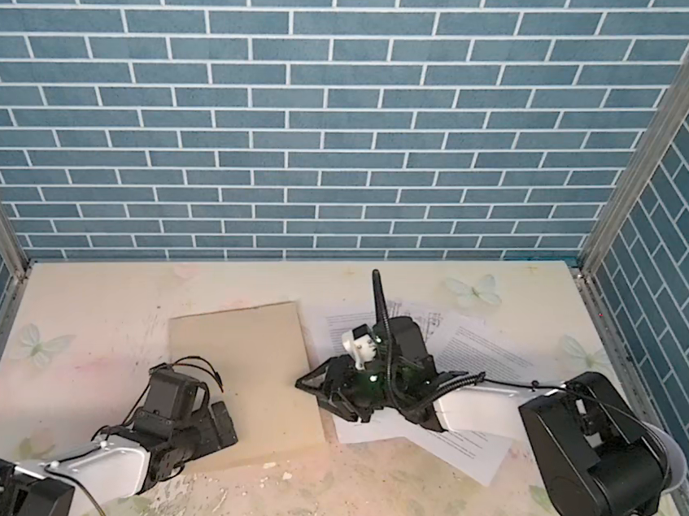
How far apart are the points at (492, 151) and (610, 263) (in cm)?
37.8
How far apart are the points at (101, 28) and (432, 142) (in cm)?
57.8
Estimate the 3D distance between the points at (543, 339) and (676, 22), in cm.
54.3
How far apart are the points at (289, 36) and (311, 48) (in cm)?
3.7
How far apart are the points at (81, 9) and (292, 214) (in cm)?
50.4
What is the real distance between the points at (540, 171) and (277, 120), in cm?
50.1
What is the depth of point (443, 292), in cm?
121.2
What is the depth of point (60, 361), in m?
1.08
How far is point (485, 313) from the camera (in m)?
1.17
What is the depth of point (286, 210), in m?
1.19
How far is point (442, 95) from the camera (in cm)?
99.3
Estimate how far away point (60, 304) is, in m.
1.18
